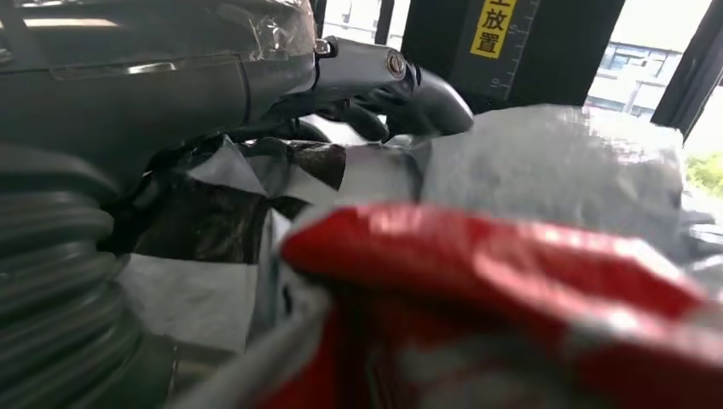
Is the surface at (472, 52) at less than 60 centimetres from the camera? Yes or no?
Yes
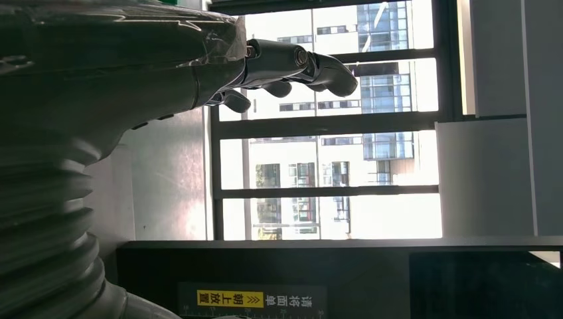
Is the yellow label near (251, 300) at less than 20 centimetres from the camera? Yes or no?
No
